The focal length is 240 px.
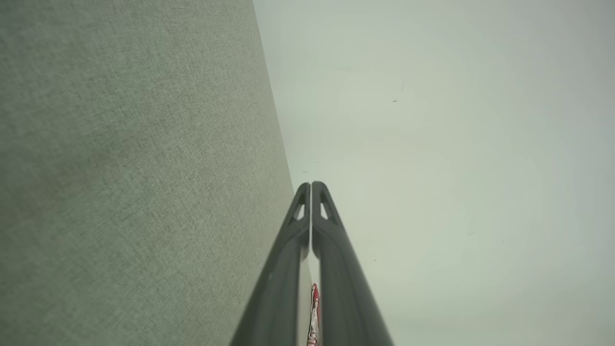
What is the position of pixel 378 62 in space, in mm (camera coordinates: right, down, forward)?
(133, -226, 439)

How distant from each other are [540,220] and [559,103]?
0.273m

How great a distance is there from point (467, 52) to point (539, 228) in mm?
458

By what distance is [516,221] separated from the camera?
0.543 metres

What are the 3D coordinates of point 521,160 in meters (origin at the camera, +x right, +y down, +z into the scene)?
(0.452, -0.046, 0.483)

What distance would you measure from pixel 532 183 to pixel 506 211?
8.1 centimetres

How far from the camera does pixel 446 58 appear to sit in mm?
427

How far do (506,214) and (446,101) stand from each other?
0.321 metres

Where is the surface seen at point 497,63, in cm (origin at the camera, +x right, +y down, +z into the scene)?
(34.3, -21.5, 41.2)

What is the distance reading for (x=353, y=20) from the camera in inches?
16.48

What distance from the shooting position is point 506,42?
0.395 m

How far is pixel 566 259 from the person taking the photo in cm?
57.0

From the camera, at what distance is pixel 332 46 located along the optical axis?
1.444 feet

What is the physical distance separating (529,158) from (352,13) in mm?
467

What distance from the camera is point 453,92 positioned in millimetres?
448

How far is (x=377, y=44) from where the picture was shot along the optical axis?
16.82 inches

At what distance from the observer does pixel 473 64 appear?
42.0 cm

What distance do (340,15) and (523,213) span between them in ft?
1.951
